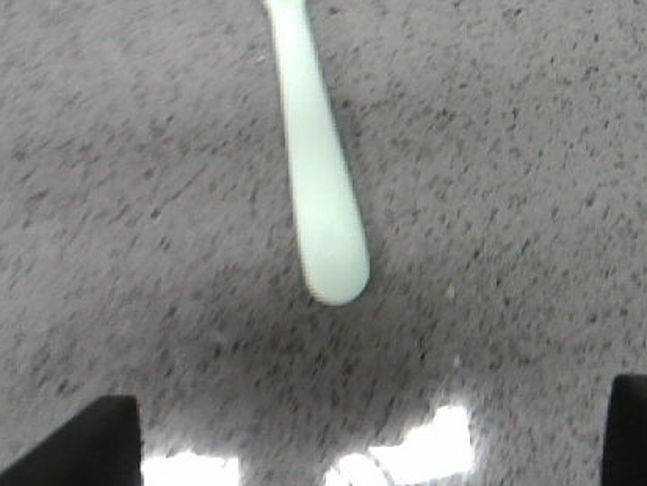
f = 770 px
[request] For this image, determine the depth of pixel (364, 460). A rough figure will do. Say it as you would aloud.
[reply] twenty-six centimetres
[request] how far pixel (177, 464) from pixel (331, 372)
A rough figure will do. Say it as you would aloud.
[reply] six centimetres
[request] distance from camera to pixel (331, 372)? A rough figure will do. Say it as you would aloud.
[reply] twenty-six centimetres
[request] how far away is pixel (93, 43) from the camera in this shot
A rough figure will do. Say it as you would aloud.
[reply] twenty-seven centimetres
